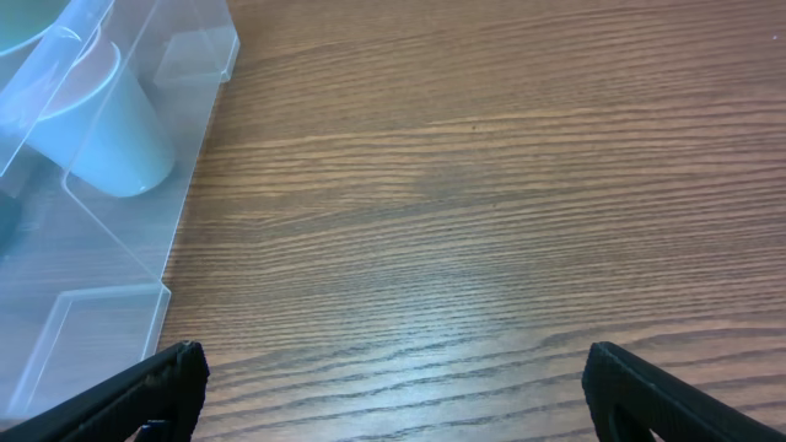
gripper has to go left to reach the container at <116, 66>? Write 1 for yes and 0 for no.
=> 1
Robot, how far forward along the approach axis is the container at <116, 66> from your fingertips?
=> 14.5 cm
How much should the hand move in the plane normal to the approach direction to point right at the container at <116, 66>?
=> left by 14.2 cm; up by 5.8 cm
